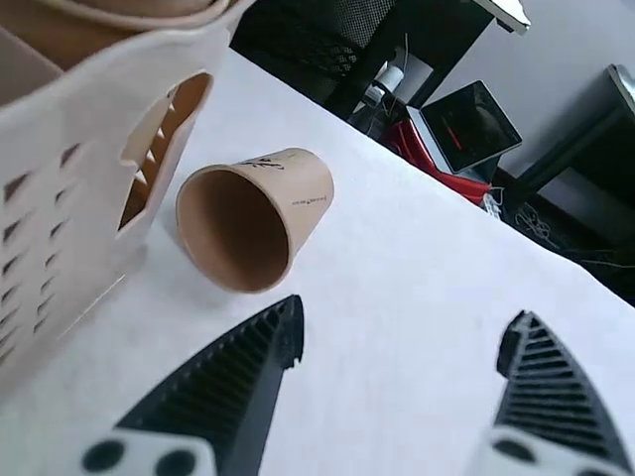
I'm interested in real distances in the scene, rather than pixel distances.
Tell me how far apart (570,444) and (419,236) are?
1.045 feet

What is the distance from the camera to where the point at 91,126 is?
0.112 m

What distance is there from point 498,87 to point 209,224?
1.907 meters

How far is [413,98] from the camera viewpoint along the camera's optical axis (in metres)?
1.873

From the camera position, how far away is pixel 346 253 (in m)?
0.331

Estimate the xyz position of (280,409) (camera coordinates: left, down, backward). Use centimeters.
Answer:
(2.4, 8.8, -23.2)

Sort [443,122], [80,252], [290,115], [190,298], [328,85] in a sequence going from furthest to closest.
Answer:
1. [443,122]
2. [328,85]
3. [290,115]
4. [190,298]
5. [80,252]

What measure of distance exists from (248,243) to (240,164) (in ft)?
0.222

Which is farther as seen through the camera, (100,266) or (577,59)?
(577,59)

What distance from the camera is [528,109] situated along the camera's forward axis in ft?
6.306

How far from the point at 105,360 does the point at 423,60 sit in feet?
5.724

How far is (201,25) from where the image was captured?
127 millimetres

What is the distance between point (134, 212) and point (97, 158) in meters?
0.084

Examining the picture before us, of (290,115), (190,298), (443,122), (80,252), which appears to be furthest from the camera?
(443,122)

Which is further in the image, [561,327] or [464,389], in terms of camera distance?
[561,327]

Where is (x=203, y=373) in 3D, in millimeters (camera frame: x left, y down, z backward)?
(27, 29, -97)

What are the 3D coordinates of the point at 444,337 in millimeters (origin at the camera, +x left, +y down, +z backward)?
(-87, 73, -329)

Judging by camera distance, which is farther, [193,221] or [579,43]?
[579,43]

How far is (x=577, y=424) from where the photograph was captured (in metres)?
0.079

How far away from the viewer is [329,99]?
0.740m

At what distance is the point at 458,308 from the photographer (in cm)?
35.6

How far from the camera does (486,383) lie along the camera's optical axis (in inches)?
12.69

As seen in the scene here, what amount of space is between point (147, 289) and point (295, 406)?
0.101 meters
